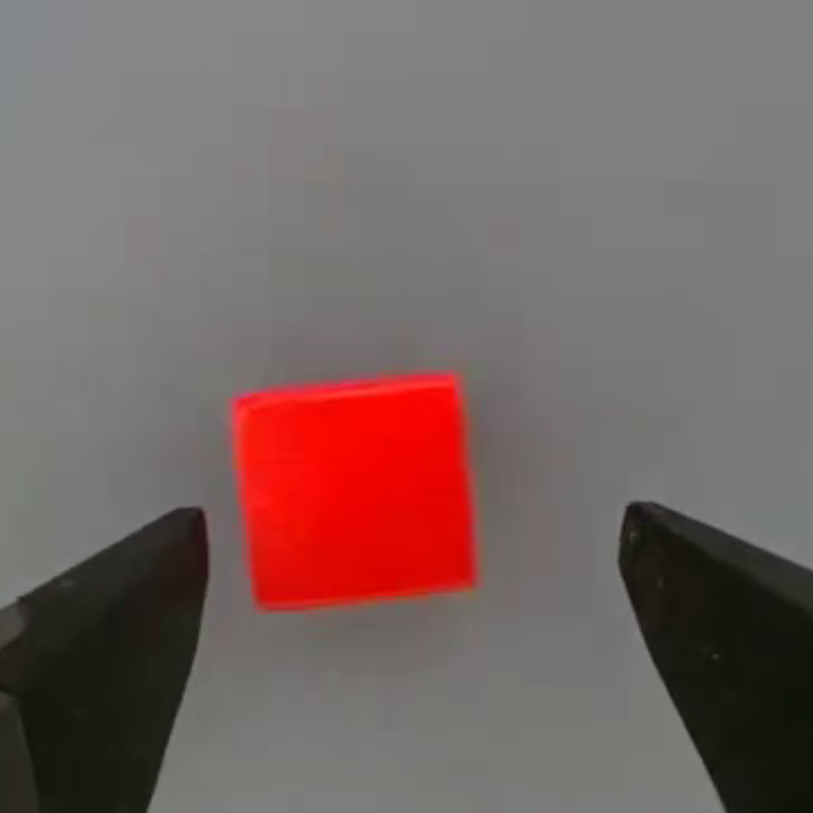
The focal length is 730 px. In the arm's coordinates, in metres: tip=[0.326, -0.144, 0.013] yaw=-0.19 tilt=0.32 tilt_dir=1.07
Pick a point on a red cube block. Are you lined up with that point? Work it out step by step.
Red cube block: pixel (353, 491)
Going straight down, the gripper lands at: (415, 541)
Gap right in the image ≈ -0.010 m
Gap up in the image ≈ 0.009 m
Image right, in the arm's axes = (cos(yaw), sin(yaw)) = (cos(-0.19), sin(-0.19)) = (0.982, -0.189)
Image up, in the arm's axes = (-sin(yaw), cos(yaw)) = (0.189, 0.982)
Move = gap right × image right + gap up × image up = -0.010 × (0.982, -0.189) + 0.009 × (0.189, 0.982) = (-0.008, 0.011) m
Target = tip + move = (0.326, -0.144) + (-0.008, 0.011) = (0.318, -0.133) m
Distance to move = √((-0.008)² + 0.011²) = 0.014 m
Lined up (within 0.02 m)? 0.014 < 0.02, so yes
